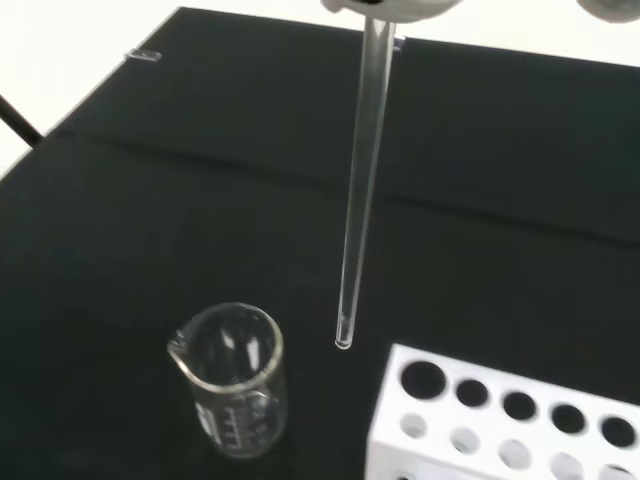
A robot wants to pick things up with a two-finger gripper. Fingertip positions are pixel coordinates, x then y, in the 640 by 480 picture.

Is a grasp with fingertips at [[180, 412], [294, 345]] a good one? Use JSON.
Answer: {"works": true}

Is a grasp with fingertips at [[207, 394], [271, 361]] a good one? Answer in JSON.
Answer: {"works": false, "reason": "too_narrow"}

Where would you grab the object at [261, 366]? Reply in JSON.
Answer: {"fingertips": [[163, 386], [295, 354]]}

